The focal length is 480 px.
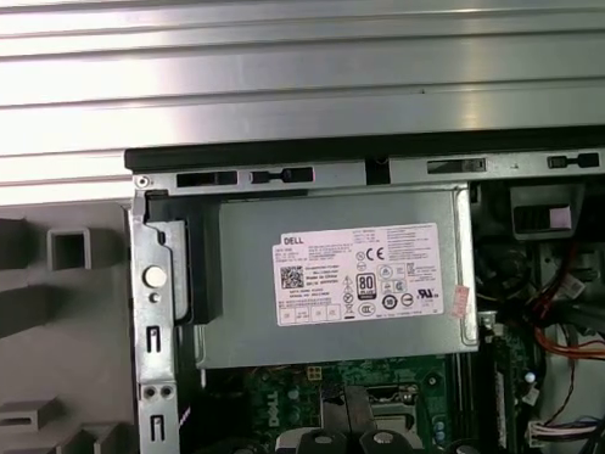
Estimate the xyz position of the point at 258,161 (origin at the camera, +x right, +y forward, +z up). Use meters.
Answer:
(-0.019, 0.212, 0.029)

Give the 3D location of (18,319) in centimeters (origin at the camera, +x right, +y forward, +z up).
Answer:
(-19.8, 33.9, -6.4)

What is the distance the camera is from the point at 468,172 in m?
0.21

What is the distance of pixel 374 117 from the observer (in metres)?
0.38

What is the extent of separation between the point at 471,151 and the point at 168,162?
0.442ft

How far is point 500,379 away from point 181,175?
0.26 metres

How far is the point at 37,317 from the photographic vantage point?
364mm

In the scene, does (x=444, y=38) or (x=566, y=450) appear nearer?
(x=566, y=450)

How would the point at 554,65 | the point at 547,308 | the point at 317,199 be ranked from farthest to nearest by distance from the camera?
the point at 554,65, the point at 547,308, the point at 317,199

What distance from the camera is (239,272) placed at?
0.22m

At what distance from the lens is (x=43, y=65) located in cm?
38.4

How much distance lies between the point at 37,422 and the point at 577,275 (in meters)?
0.41

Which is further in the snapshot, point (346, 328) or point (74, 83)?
point (74, 83)

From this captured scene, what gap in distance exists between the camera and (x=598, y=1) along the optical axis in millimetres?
383

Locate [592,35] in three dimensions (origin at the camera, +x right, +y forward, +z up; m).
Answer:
(0.238, 0.382, 0.157)

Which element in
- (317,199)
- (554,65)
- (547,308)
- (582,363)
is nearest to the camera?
(317,199)

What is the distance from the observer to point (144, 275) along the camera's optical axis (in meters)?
0.21

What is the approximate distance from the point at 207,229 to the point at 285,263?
0.126ft

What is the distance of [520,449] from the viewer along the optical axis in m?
0.33

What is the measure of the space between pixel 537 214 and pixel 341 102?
0.658 ft

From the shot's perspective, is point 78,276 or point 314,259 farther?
point 78,276

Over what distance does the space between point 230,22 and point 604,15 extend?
307 mm

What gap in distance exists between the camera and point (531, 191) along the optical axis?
0.734 feet
